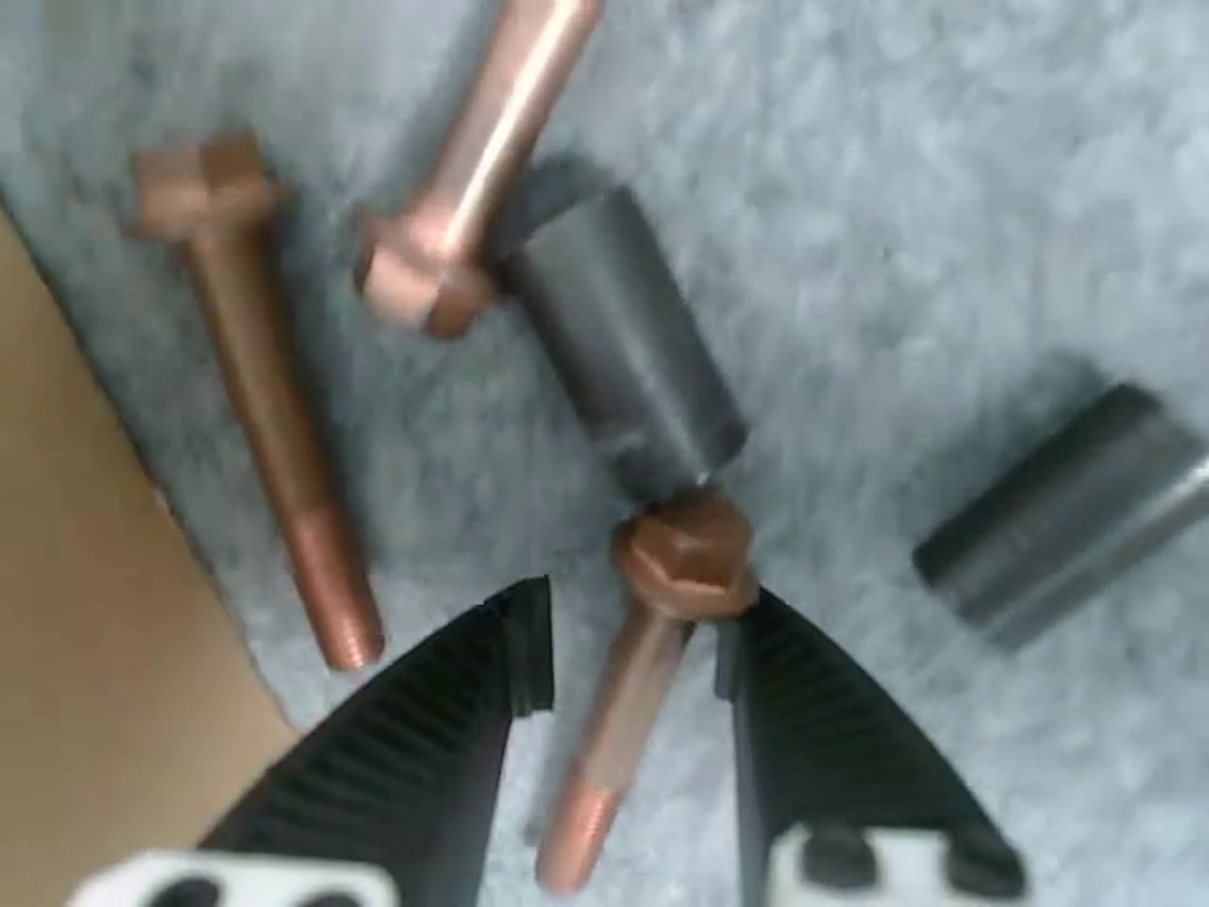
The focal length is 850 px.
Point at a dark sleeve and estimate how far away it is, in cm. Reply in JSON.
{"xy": [624, 348], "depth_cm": 9.6}
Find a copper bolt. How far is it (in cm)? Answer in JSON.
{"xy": [628, 709], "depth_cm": 12.3}
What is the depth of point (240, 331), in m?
0.105
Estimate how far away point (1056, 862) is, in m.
0.139
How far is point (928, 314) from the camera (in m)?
0.108
